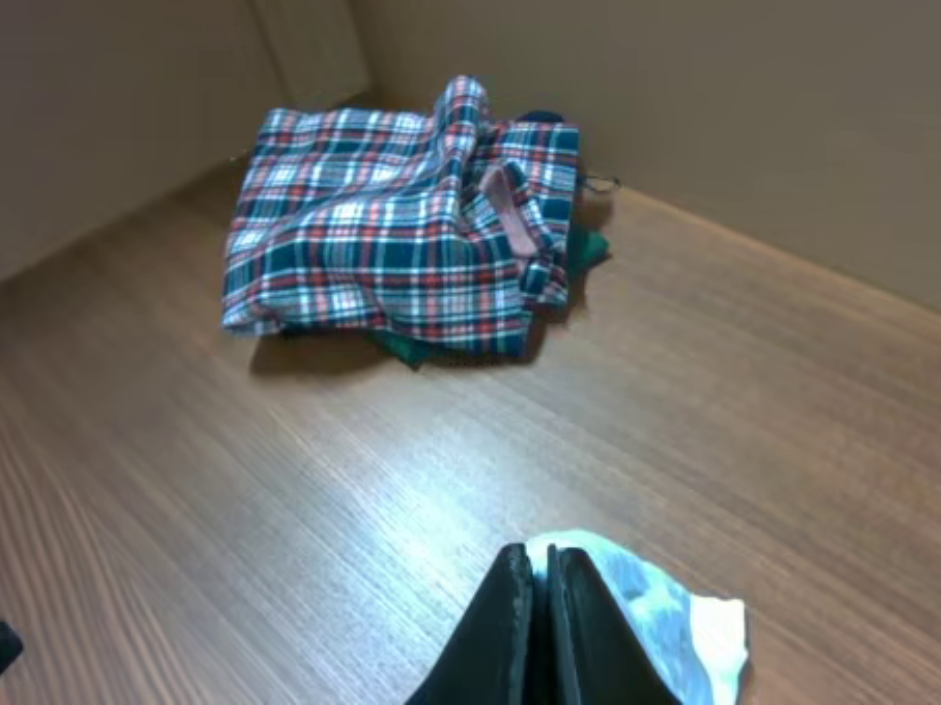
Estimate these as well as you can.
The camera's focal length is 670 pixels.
- Could you tell me whether the cloth at (x=365, y=245) would fit into a gap 40 cm wide? Answer yes or no.
- Yes
- What's the range from the camera to the cloth at (x=365, y=245)?
- 48.0 cm
